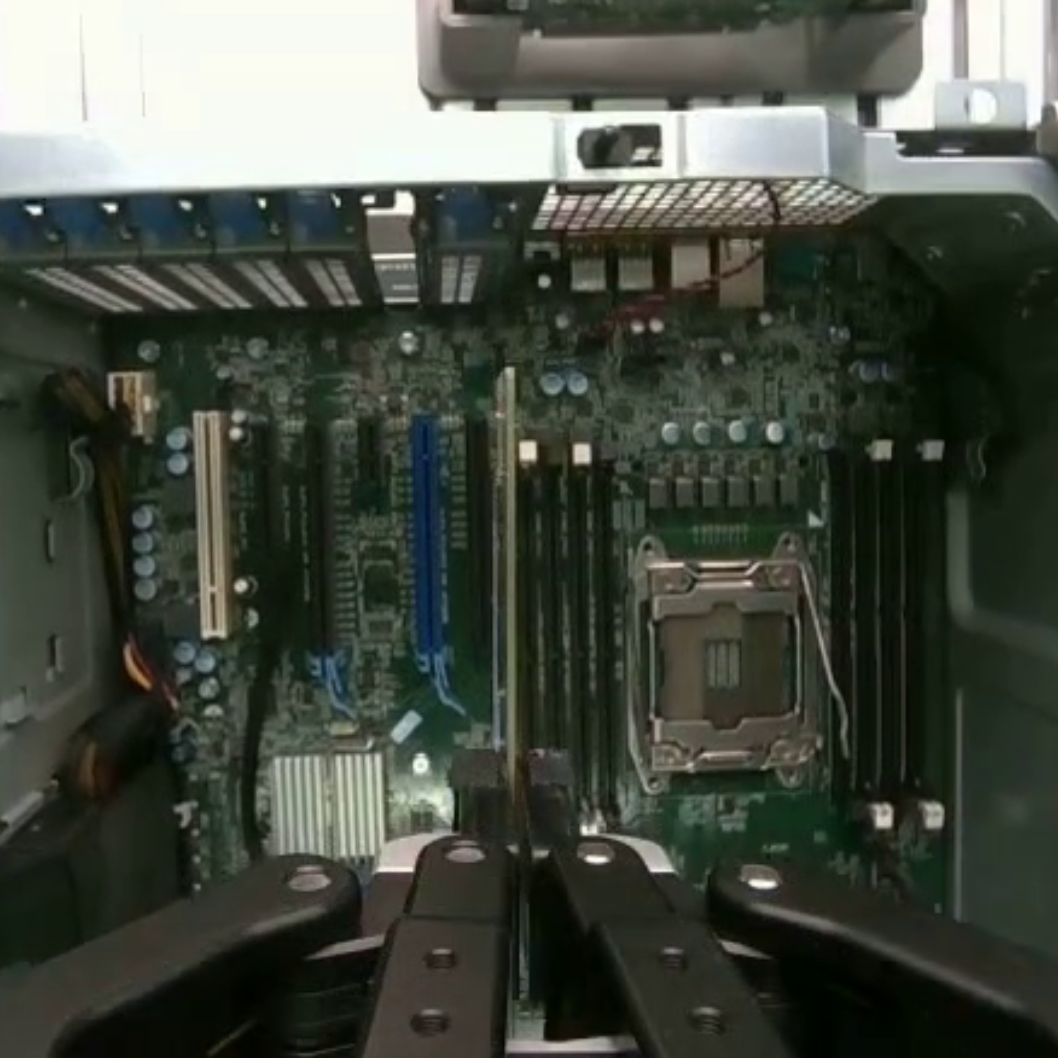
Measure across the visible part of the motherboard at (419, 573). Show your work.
Actual size ≈ 31.7 cm
Edge pixels: (133, 576), (940, 569)
Size in pixels = √((940 − 133)² + (576 − 569)²) = 807 px
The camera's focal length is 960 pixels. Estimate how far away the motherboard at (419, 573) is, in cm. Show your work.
Depth = focal length × actual size ÷ size in pixels = 960 × 31.7 ÷ 807 = 37.7 cm
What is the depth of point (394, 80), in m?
0.385
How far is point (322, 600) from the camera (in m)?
0.368
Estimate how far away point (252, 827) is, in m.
0.371
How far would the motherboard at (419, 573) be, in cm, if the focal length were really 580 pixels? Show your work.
Depth = focal length × actual size ÷ size in pixels = 580 × 31.7 ÷ 807 = 22.8 cm
